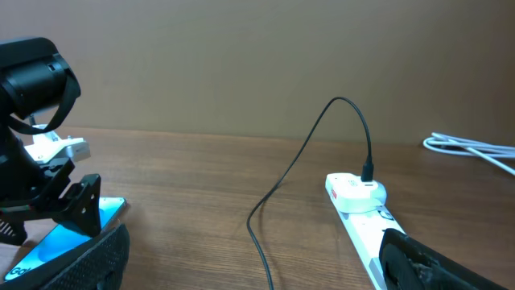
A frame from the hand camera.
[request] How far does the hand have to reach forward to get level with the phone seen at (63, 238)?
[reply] 17.7 centimetres
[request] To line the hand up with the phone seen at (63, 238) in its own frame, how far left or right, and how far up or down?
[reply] 24.6 centimetres to the left, 17.6 centimetres down
